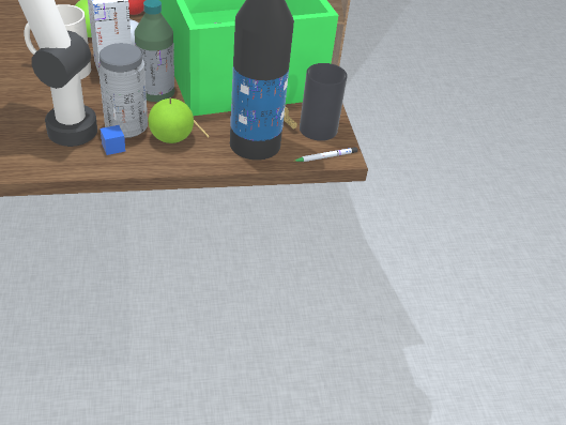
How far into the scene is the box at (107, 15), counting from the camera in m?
The camera is 1.21 metres from the box at (107, 15).

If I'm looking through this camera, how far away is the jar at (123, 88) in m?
About 1.11 metres.

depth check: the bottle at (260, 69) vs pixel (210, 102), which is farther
Pixel (210, 102), by depth.

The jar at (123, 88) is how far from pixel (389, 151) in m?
Straight line: 1.45 metres.

